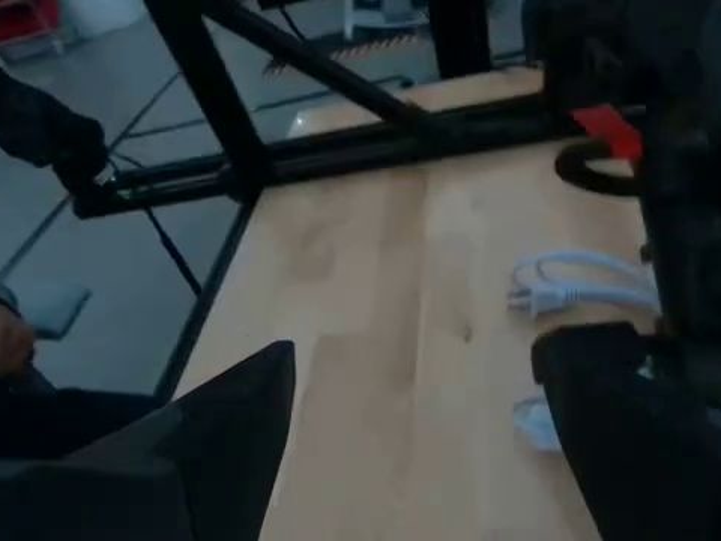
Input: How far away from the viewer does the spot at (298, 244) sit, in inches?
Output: Somewhere near 19.4 inches.
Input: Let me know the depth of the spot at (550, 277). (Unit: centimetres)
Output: That's 37.3 centimetres.
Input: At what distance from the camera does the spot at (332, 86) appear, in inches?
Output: Roughly 19.1 inches.
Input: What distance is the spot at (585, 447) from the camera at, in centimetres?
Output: Approximately 8.8 centimetres.
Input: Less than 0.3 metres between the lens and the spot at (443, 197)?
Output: no
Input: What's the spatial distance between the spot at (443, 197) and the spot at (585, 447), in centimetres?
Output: Approximately 40.5 centimetres.
